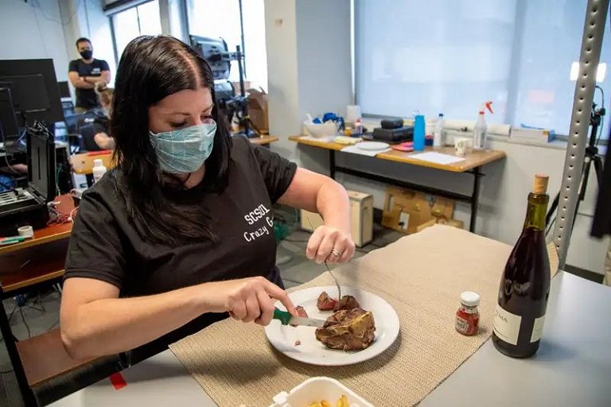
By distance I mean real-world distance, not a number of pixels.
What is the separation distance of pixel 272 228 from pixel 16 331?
199 cm

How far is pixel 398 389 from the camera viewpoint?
0.69m

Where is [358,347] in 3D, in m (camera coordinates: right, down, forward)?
(0.10, 0.28, 0.78)

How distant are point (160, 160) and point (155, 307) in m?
0.41

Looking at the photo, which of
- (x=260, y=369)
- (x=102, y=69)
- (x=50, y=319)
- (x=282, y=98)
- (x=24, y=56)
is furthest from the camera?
(x=24, y=56)

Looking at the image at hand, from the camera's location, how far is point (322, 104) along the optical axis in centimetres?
358

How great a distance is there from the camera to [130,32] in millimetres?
6621

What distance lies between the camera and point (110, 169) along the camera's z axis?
3.33 ft

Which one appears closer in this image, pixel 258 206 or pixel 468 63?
pixel 258 206

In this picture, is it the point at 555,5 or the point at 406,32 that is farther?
the point at 406,32

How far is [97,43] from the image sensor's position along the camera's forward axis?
22.7ft

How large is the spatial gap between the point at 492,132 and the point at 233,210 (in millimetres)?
2326

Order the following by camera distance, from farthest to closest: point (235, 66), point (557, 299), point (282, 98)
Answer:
point (235, 66), point (282, 98), point (557, 299)

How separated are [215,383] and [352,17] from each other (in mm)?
3453

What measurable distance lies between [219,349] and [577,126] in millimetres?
905

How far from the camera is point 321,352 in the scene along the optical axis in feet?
2.56

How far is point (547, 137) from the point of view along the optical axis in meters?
2.52

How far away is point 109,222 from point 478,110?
2707 millimetres

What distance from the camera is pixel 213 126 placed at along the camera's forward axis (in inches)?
41.8

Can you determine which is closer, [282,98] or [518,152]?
[518,152]

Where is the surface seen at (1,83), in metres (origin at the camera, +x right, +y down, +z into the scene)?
(-1.89, -0.75, 2.54)

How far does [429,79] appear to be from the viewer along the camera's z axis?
10.3 feet

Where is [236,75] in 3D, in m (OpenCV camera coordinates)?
(-0.77, -1.43, 4.54)
